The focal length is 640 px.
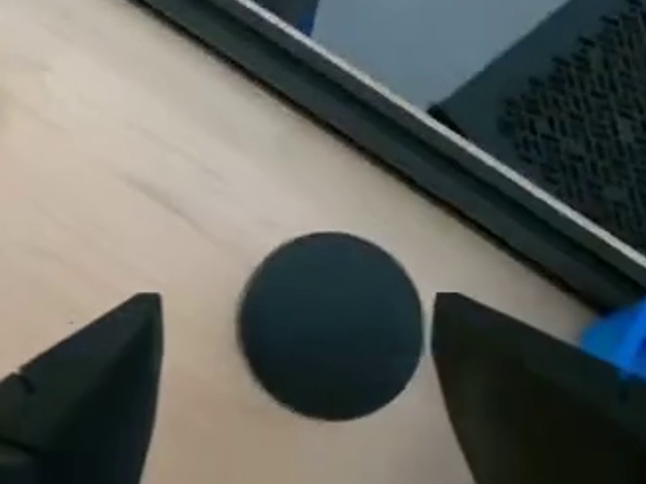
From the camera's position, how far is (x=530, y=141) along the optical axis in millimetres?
583

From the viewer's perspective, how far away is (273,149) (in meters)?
0.270

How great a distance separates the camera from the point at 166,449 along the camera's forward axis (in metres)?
0.248

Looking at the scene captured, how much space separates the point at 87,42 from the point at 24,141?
0.169 ft

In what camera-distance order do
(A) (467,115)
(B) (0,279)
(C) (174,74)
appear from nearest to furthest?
1. (B) (0,279)
2. (C) (174,74)
3. (A) (467,115)

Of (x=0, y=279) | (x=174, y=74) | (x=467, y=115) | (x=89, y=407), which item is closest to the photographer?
(x=89, y=407)

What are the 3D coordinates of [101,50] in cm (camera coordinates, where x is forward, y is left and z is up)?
(26.6, 9.7, 8.4)

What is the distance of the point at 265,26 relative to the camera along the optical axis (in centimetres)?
25.8

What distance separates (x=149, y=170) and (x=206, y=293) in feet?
0.186

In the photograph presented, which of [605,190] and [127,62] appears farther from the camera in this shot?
[605,190]

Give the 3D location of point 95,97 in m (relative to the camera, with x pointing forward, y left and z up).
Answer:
(0.263, 0.098, 0.062)

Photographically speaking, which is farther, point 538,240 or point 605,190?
point 605,190

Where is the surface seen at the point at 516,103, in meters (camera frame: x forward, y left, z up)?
(0.587, -0.167, 0.122)

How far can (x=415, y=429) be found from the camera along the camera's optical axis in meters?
0.261

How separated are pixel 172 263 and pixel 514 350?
192mm

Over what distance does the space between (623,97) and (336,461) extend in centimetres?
48.1

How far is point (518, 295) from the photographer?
0.900 feet

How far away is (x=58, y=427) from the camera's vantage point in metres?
0.060

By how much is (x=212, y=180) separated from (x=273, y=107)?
0.041m

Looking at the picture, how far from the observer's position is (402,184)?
0.275m

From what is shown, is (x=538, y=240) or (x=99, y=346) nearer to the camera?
(x=99, y=346)

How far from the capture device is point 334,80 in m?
0.259

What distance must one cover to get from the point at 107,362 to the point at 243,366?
185mm
